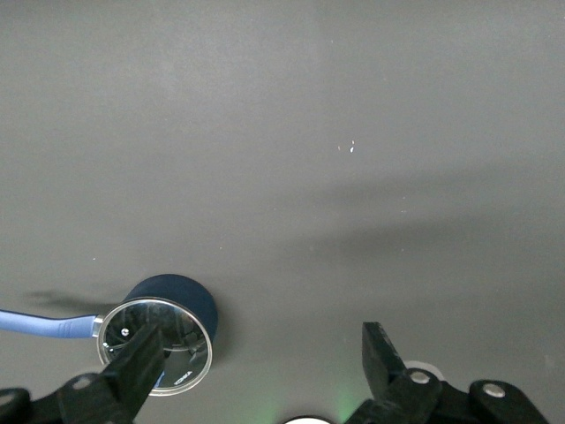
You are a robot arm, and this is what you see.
How far is the table at column 260, row 361 from me, looking through this camera? Measure in inches. Digits only.
24.4
How far is the point at column 33, row 236 from me, looking through this camera? Measure in inches. Digits only.
21.6
How far is the point at column 379, row 244 from me, looking through this camera? Measure in inches. Digits only.
21.6
How far is the point at column 157, row 216 from me, looking through this camera? Measure in inches. Digits only.
21.1
